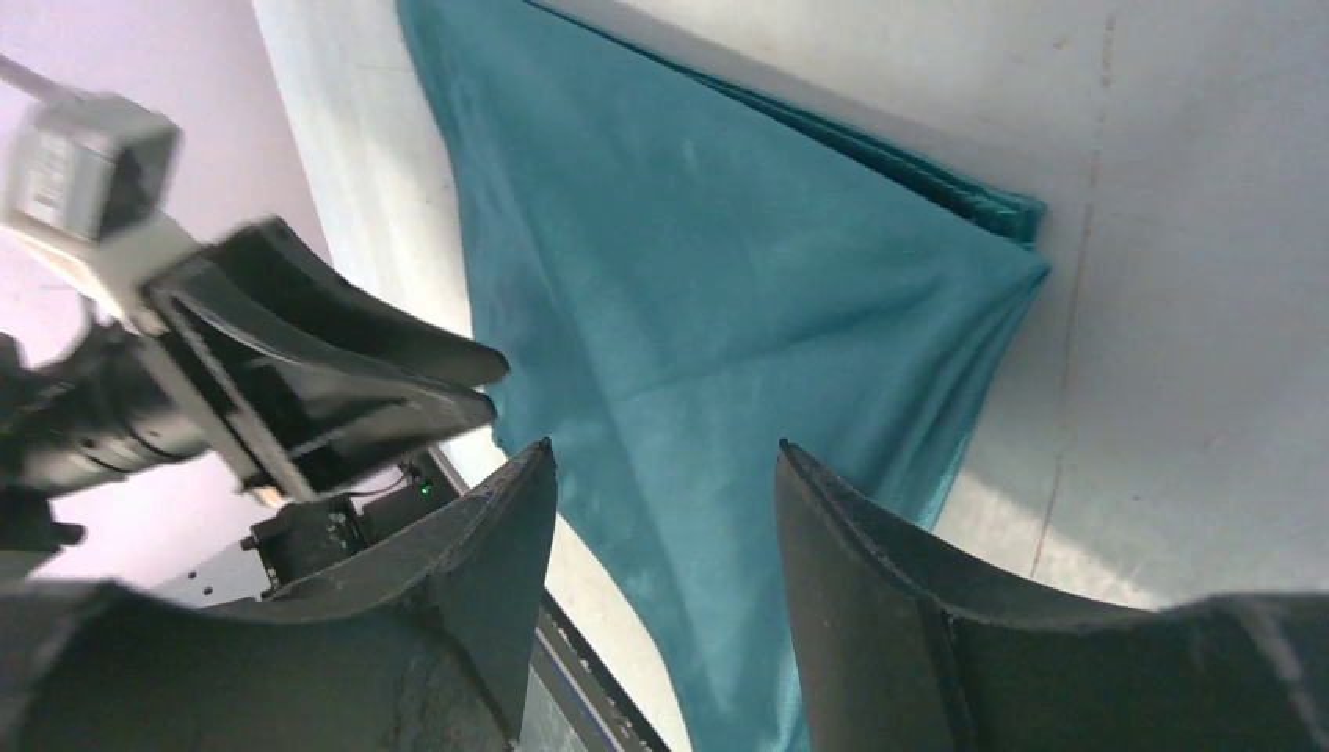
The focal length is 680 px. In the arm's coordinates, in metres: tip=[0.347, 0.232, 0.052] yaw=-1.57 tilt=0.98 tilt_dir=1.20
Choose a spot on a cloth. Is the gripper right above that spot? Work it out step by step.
Cloth: pixel (749, 282)
Going straight down, the gripper lands at: (791, 393)
Offset right in the picture ~ -0.015 m
Offset up in the picture ~ 0.025 m
Picture right, in the arm's axes = (cos(yaw), sin(yaw)) = (cos(-1.57), sin(-1.57)) = (0.001, -1.000)
Picture up, in the arm's axes = (-sin(yaw), cos(yaw)) = (1.000, 0.001)
Move = offset right * picture right + offset up * picture up = -0.015 * (0.001, -1.000) + 0.025 * (1.000, 0.001) = (0.025, 0.015) m
New position = tip + move = (0.347, 0.232) + (0.025, 0.015) = (0.372, 0.247) m
Distance to move = sqrt(0.025**2 + 0.015**2) = 0.029 m
Lined up (within 0.02 m)? 0.029 >= 0.02, so no
